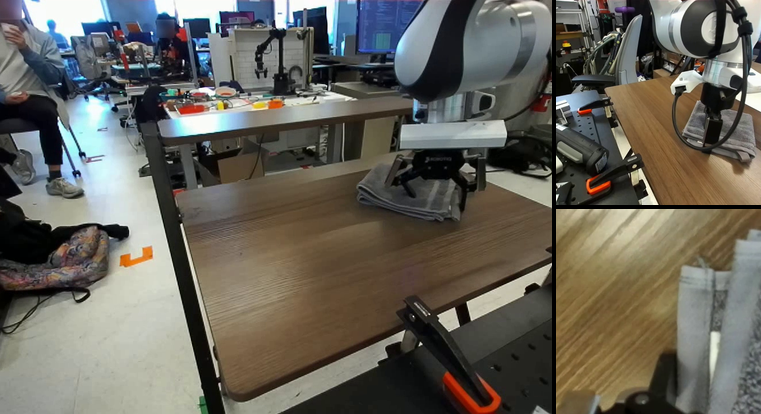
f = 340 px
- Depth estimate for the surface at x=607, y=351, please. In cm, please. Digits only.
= 16.6
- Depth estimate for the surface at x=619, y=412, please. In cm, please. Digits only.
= 11.5
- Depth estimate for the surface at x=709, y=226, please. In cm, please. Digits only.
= 13.5
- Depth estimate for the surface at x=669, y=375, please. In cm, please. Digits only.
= 13.2
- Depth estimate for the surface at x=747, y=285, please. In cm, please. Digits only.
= 13.3
